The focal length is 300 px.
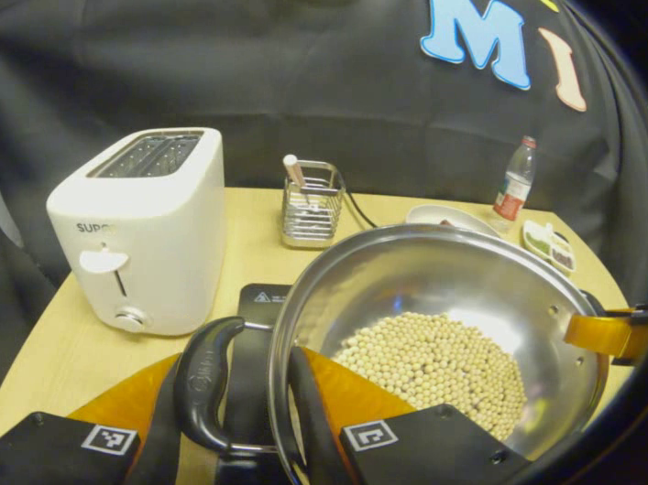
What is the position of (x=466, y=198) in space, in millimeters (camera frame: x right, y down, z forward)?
(369, -116, 670)

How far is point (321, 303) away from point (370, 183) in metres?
0.438

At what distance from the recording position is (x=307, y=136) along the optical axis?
0.494 m

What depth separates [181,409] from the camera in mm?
87

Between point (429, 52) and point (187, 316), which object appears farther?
point (429, 52)

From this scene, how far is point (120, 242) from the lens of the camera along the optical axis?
156 mm

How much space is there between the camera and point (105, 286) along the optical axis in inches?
7.03

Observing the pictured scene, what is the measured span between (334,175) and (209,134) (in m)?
0.208

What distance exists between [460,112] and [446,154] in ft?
0.368

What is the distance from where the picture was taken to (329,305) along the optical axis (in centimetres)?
21.2

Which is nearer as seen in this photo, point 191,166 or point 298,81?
point 191,166

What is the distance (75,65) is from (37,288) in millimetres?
567

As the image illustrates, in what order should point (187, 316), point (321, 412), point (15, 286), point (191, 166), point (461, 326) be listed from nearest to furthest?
point (321, 412), point (191, 166), point (187, 316), point (461, 326), point (15, 286)

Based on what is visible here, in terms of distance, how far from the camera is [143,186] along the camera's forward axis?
0.158 metres

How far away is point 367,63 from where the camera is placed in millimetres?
430

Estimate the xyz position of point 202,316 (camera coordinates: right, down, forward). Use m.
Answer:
(-0.108, 0.079, 0.245)

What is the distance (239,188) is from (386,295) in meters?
0.383

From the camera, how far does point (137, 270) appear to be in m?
0.176

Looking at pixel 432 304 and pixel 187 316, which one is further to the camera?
pixel 432 304

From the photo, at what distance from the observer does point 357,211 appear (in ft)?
1.707

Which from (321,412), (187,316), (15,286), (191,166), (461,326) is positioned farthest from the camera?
(15,286)

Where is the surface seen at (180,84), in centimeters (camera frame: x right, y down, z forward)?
(-21.7, -30.0, 37.3)

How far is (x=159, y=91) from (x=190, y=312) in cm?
41.4
